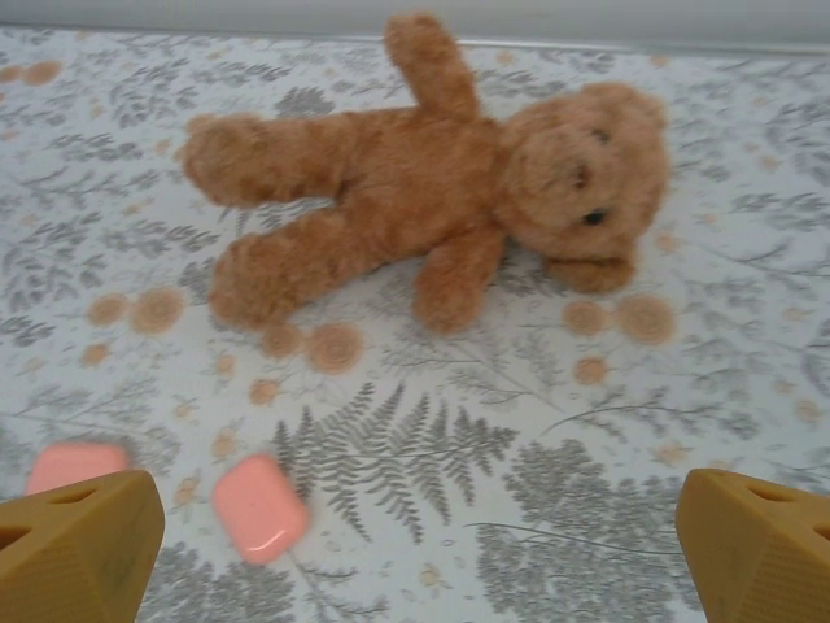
TCP to the pink case at pixel column 261, row 512, side/vertical/depth components? Give it in cm.

left by 9.1 cm, then down by 16.4 cm, then forward by 14.5 cm

